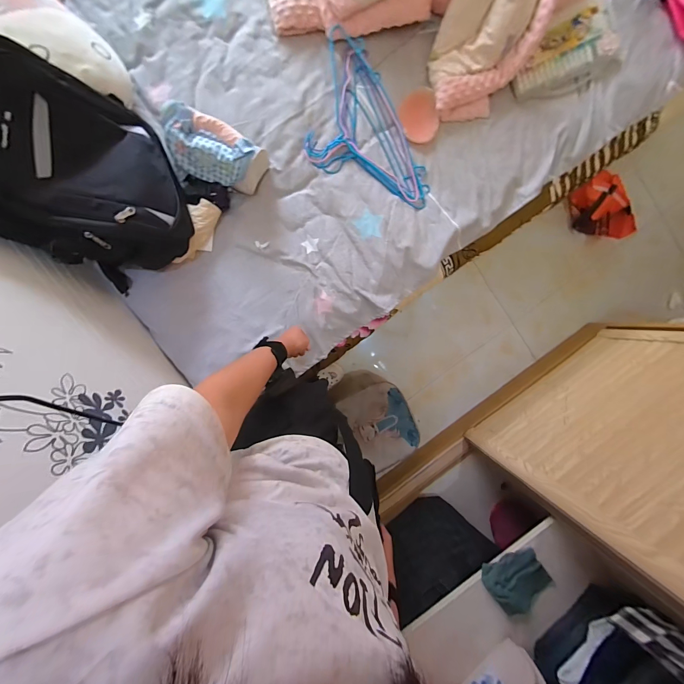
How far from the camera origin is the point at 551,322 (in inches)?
53.23

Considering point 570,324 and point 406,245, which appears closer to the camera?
point 406,245

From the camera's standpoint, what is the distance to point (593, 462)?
32.66 inches

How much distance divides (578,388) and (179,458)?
1227 mm

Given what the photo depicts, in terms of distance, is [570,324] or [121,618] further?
[570,324]

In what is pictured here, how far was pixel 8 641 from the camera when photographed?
4.00 inches

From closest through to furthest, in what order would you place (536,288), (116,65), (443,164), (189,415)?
1. (189,415)
2. (116,65)
3. (443,164)
4. (536,288)

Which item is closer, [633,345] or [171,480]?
[171,480]

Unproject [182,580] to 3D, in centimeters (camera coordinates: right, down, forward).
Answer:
(-6.8, 10.2, 14.4)

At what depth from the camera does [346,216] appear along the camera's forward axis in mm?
825

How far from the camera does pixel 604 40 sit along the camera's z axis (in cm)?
78.8

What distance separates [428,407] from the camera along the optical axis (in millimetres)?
1314

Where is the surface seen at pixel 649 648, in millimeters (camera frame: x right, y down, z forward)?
(491, 490, 538)

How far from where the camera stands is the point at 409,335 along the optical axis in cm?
129.3

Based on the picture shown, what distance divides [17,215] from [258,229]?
420 mm

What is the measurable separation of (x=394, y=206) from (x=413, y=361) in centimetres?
64.6

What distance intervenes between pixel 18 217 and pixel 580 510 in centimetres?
118.8

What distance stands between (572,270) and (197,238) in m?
1.359

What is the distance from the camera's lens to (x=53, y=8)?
0.610 m

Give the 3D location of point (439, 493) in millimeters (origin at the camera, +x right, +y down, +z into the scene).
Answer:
(362, 561, 1251)

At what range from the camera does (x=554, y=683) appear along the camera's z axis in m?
0.758

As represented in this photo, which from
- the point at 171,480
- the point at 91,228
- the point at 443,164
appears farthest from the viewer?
the point at 443,164

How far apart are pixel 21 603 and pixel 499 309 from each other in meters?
1.469
